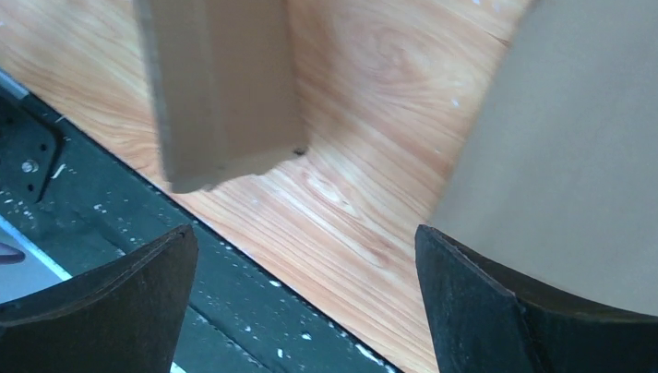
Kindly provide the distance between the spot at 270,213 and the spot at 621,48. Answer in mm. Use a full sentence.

In the real scene, the spot at 270,213 and the spot at 621,48 are separated by 214 mm, point to point.

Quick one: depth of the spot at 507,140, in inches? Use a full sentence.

In this image, the depth of the spot at 507,140 is roughly 8.8 in.

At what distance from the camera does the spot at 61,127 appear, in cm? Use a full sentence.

The camera is separated from the spot at 61,127 by 30.4 cm.

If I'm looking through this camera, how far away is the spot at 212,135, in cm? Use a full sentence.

The spot at 212,135 appears at a camera distance of 14.9 cm.

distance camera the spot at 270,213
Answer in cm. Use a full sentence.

The distance between the lens and the spot at 270,213 is 27.1 cm.

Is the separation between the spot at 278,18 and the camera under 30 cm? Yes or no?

Yes

